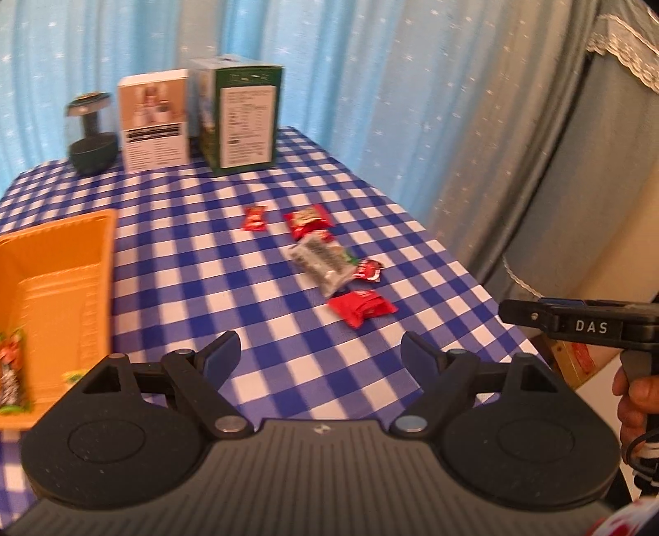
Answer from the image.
[INFO] sensor-to-pixel x=582, y=292 distance: 97.3 cm
[INFO] pixel x=350, y=129 or pixel x=208, y=183 in front: pixel x=208, y=183
[INFO] pixel x=154, y=355 or pixel x=375, y=58 in front: pixel x=154, y=355
[INFO] pixel x=304, y=106 to pixel x=516, y=381 depth separation: 71.4 cm
[INFO] distance from pixel x=516, y=381 to pixel x=304, y=106: 85.8 cm
